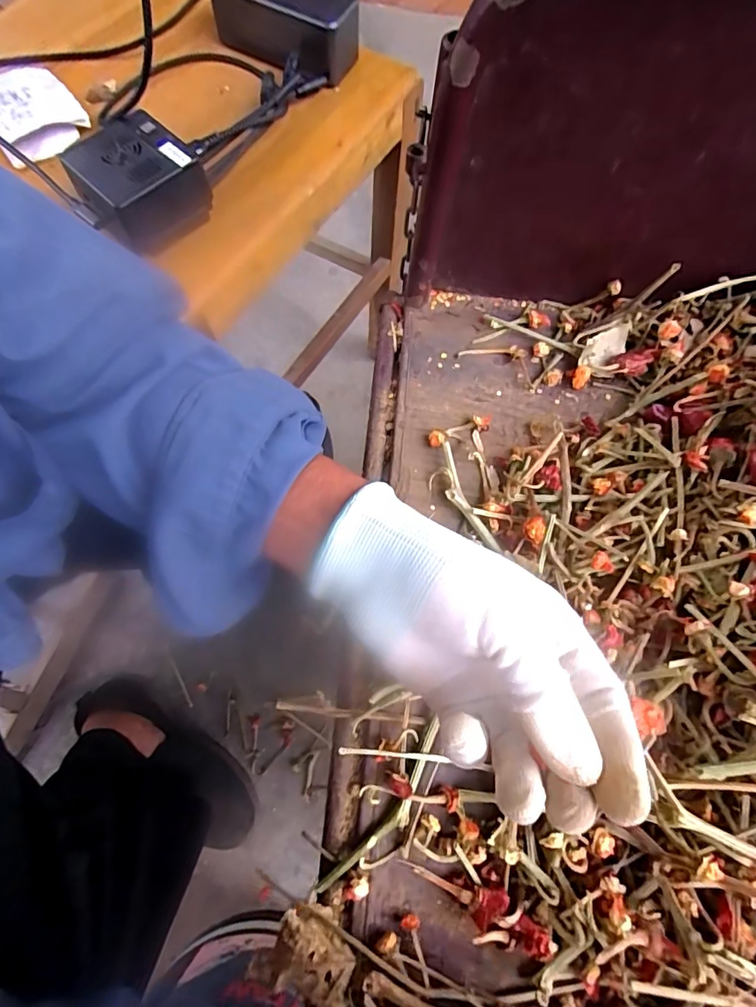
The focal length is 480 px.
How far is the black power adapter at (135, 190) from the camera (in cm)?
37.2
